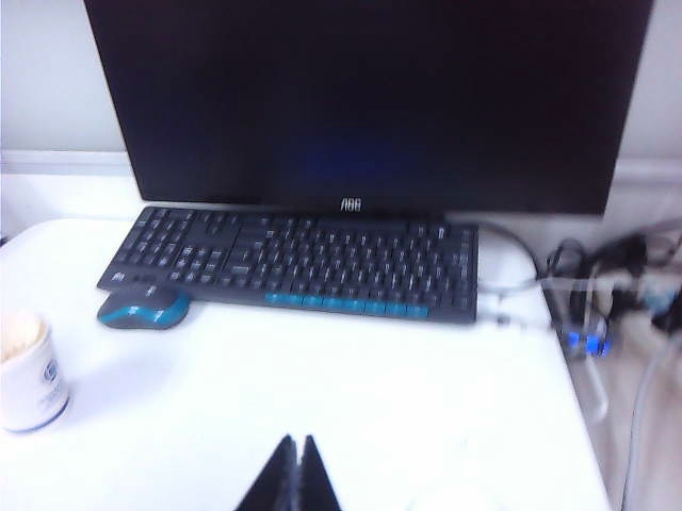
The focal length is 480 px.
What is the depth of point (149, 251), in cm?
60.9
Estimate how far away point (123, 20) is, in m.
0.491
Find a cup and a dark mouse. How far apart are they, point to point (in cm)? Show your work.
Cup: at (34, 391), depth ≈ 38.8 cm
Dark mouse: at (157, 308), depth ≈ 51.2 cm
Gap across the image ≈ 7.2 cm
Depth gap = 51.2 - 38.8 = 12.4 cm
Total distance = √(gap across the image² + depth gap²) = √(7.2² + 12.4²) = 14.3 cm
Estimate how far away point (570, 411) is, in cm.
41.3
